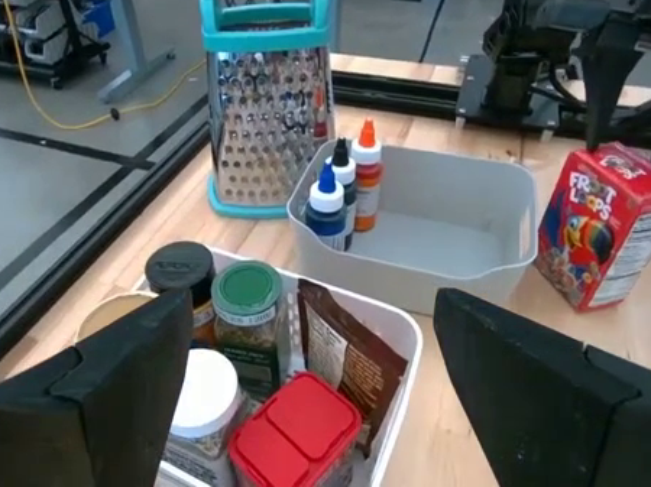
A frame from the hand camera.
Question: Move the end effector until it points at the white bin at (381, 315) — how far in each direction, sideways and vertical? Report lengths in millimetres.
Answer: right: 59 millimetres / down: 101 millimetres

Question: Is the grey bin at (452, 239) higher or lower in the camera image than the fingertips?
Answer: higher

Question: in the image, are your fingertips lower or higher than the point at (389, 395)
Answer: higher

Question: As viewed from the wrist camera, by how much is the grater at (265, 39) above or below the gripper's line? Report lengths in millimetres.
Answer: up: 73 millimetres

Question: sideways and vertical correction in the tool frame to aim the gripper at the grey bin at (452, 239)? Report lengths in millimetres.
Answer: right: 167 millimetres / down: 113 millimetres

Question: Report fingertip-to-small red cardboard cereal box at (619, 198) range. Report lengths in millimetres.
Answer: roughly 337 millimetres

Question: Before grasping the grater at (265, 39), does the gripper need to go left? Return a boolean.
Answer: true

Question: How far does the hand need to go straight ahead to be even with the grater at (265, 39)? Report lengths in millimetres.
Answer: roughly 338 millimetres

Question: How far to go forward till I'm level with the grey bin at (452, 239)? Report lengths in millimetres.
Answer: roughly 343 millimetres

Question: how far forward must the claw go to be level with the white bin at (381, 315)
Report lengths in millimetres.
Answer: roughly 173 millimetres

